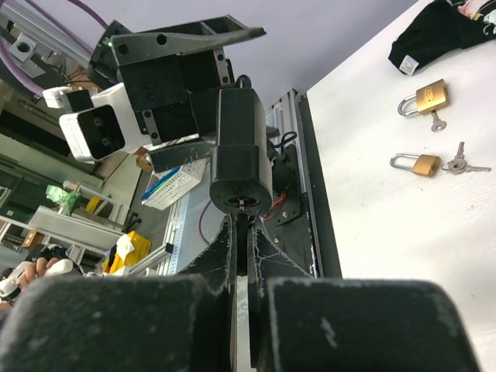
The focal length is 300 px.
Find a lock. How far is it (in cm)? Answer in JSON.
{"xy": [426, 166], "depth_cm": 41.4}
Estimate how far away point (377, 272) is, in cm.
41.4
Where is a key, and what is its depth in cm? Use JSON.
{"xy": [438, 124], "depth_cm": 44.3}
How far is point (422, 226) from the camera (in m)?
0.395
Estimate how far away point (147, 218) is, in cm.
385.8
